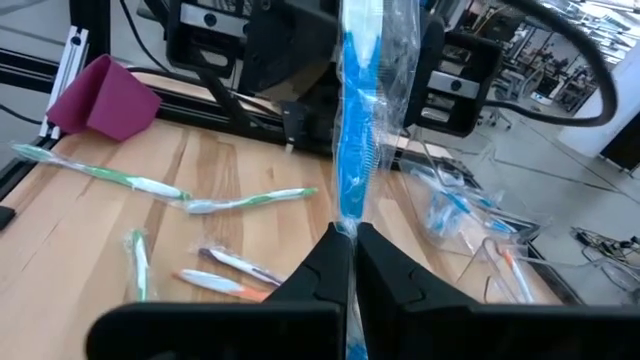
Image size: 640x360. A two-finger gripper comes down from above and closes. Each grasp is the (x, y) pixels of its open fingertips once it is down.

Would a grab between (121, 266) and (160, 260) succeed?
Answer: Yes

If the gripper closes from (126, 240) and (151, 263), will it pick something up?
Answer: No

